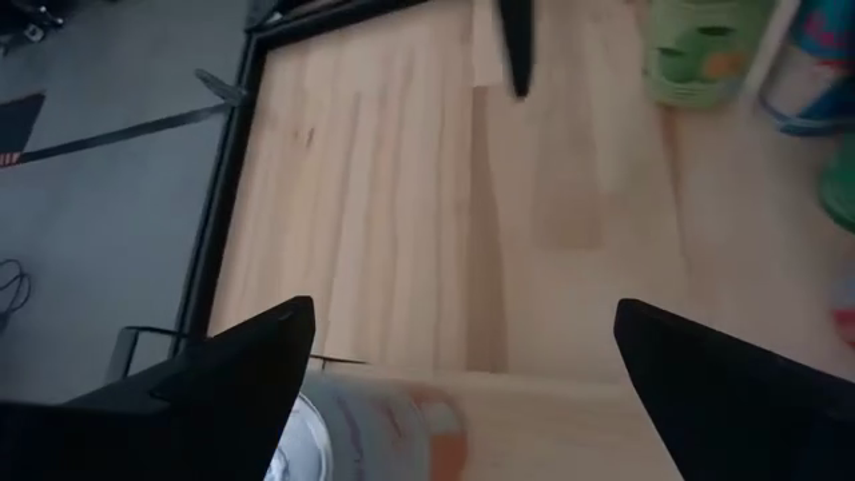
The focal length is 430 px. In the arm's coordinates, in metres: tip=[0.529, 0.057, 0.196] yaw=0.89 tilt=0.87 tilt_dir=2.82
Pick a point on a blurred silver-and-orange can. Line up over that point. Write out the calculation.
Blurred silver-and-orange can: pixel (362, 428)
Where the gripper would land: (557, 388)
Error right in the image ~ -0.060 m
Error up in the image ~ -0.021 m
Image right, in the arm's axes = (cos(yaw), sin(yaw)) = (cos(0.89), sin(0.89)) = (0.629, 0.777)
Image up, in the arm's axes = (-sin(yaw), cos(yaw)) = (-0.777, 0.629)
Move = error right * image right + error up * image up = -0.060 * (0.629, 0.777) + (-0.021) * (-0.777, 0.629) = (-0.021, -0.060) m
Target = tip + move = (0.529, 0.057) + (-0.021, -0.060) = (0.508, -0.003) m
Distance to move = sqrt((-0.021)**2 + (-0.060)**2) = 0.064 m
Lined up before the move (within 0.02 m)? 0.064 >= 0.02, so no
